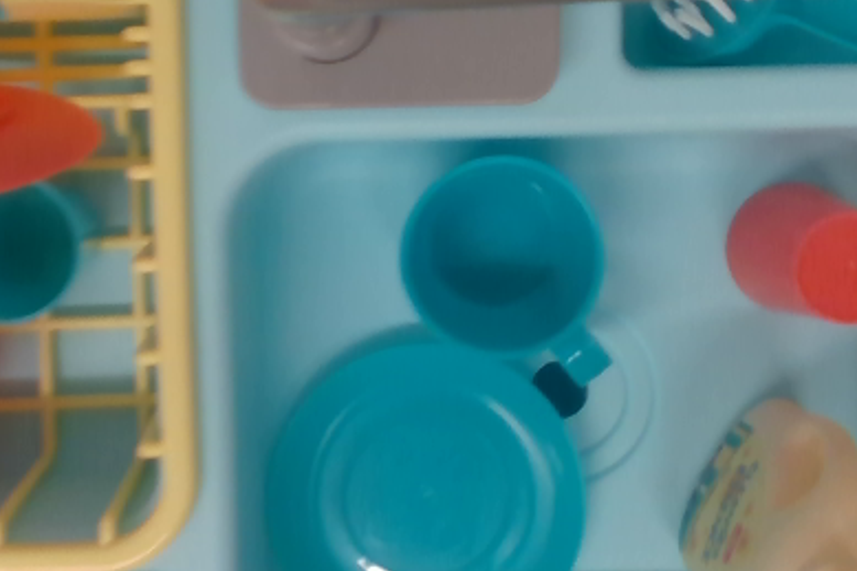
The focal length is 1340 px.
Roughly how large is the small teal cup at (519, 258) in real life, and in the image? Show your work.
Real size ≈ 5.7 cm
Endpoints: (408, 219), (599, 287)
Apparent size = √((599 - 408)² + (287 - 219)²) = 203 px
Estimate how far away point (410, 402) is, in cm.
41.9
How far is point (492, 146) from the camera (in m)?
0.410
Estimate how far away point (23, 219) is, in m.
0.397
